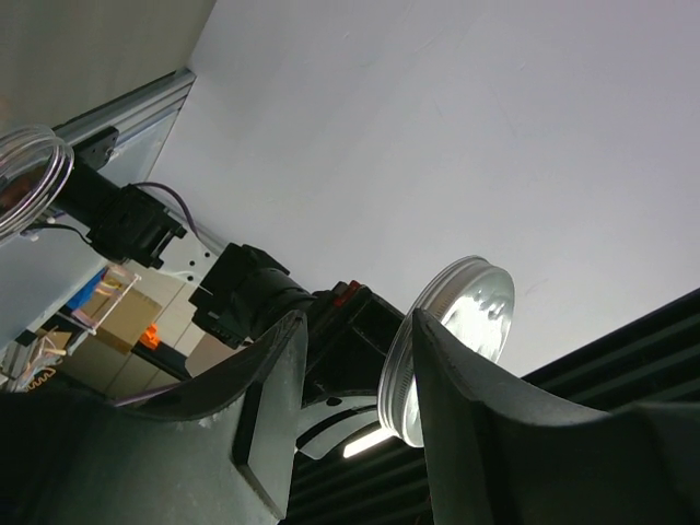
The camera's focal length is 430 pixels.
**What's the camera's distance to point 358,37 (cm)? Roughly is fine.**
approx. 63 centimetres

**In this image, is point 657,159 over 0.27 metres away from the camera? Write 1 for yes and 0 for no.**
1

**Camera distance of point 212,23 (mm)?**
approx. 660 millimetres

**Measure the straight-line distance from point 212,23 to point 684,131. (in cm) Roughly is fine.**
approx. 73 centimetres

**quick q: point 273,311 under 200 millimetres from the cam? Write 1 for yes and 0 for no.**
0

